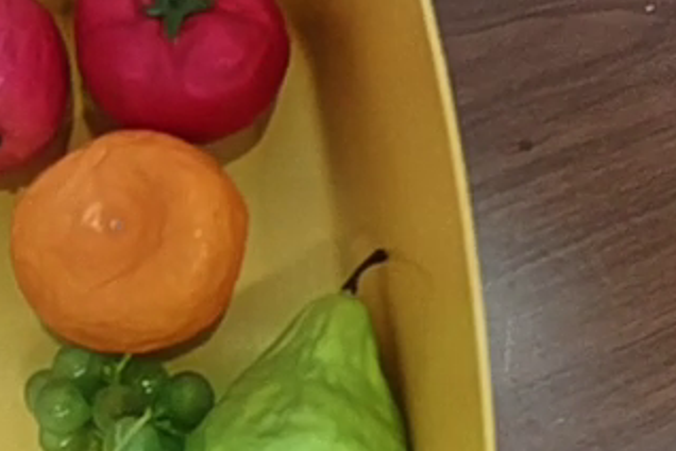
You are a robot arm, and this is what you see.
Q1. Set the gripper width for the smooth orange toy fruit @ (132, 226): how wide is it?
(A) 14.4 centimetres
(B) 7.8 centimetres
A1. B

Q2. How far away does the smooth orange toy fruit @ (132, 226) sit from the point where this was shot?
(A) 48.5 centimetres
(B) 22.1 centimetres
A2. B

